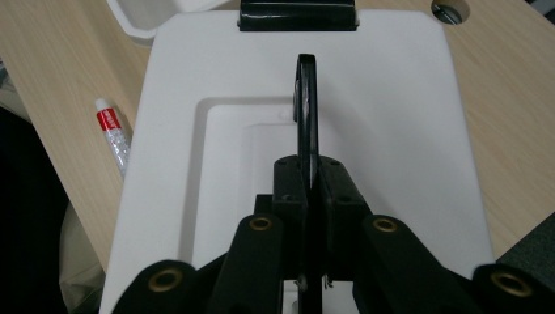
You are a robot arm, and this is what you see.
the surface at x=139, y=298 vs the surface at x=388, y=118, which is further away
Answer: the surface at x=388, y=118
Find the depth of the surface at x=411, y=186. Give it in cm. Round it. Don't use digits.
Answer: thirteen centimetres
Depth of the surface at x=276, y=115 from the viewer, in cm? Round it. Don't use digits.
Answer: fifteen centimetres
